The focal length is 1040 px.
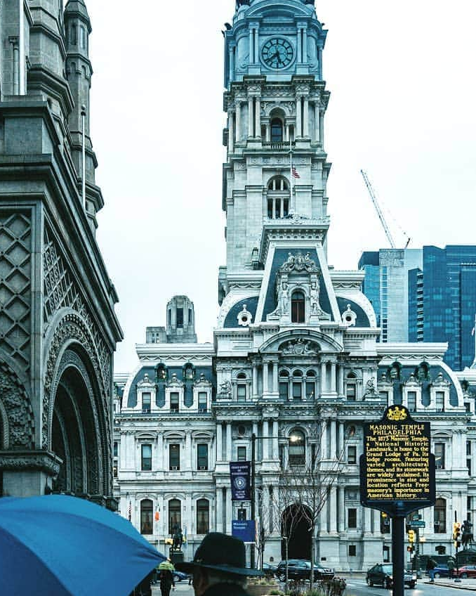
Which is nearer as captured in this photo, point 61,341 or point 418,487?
point 418,487

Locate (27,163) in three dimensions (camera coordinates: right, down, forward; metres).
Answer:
(-3.23, -2.07, 15.91)

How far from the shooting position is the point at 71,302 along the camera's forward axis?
19561mm

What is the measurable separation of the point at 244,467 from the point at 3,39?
19543mm

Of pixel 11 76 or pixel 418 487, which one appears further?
pixel 11 76

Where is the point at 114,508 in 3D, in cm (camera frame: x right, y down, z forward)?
(-363, 619, 3067)

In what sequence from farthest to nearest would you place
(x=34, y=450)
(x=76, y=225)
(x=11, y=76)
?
(x=11, y=76) → (x=76, y=225) → (x=34, y=450)

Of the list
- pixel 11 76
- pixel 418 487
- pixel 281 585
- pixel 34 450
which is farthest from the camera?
pixel 281 585

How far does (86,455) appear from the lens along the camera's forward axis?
25.0 m

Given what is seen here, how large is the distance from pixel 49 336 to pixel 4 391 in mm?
1375

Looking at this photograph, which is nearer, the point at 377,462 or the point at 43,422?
the point at 377,462

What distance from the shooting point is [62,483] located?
24.5m

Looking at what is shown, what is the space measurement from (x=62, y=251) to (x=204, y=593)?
1367cm

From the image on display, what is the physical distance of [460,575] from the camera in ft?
228

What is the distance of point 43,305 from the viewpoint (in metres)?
16.2

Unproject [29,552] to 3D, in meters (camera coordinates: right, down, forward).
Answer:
(-0.95, 1.16, 4.75)

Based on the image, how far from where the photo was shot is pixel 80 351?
69.8 feet

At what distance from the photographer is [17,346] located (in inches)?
625

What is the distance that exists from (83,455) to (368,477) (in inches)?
574

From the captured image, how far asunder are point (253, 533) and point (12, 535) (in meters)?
35.7

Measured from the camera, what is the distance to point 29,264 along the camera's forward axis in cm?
1597

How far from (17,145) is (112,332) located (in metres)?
13.9

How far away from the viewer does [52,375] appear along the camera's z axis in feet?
56.1
